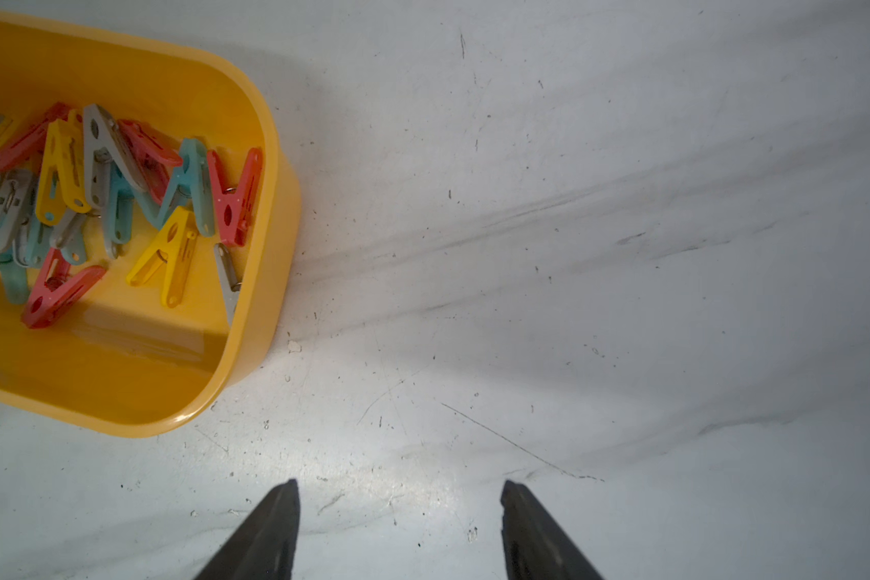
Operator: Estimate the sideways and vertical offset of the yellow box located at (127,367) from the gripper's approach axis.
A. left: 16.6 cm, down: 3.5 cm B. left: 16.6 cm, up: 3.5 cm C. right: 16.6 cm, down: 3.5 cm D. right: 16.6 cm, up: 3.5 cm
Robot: A. left: 16.6 cm, down: 3.5 cm
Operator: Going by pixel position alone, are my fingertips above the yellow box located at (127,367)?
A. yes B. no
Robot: B. no
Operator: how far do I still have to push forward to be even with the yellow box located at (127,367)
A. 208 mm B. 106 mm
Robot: B. 106 mm
